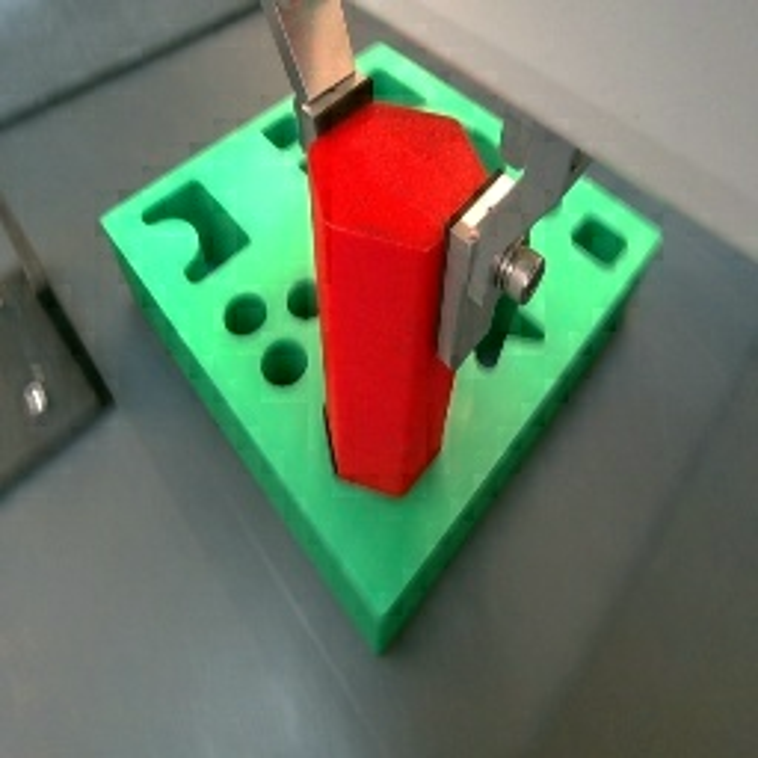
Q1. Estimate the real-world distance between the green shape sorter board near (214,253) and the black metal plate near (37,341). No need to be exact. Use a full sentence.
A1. Taking depth into account, the green shape sorter board near (214,253) and the black metal plate near (37,341) are 113 millimeters apart.

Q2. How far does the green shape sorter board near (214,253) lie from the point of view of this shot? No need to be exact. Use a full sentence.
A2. The camera depth at the green shape sorter board near (214,253) is 316 millimeters.

